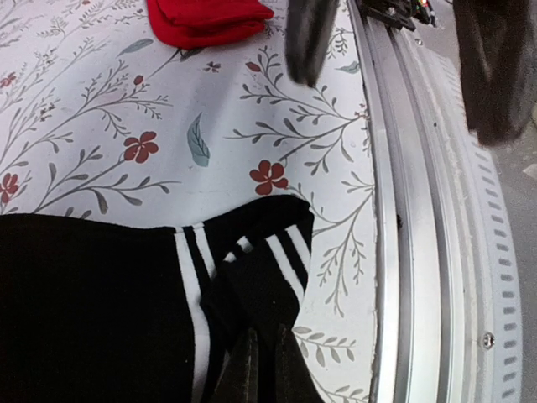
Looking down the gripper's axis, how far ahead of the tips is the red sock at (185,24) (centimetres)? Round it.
13 centimetres

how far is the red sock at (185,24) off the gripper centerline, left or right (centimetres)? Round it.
Left: 5 centimetres

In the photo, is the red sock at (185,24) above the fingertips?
Yes

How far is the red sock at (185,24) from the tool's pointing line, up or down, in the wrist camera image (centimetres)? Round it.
Up: 12 centimetres

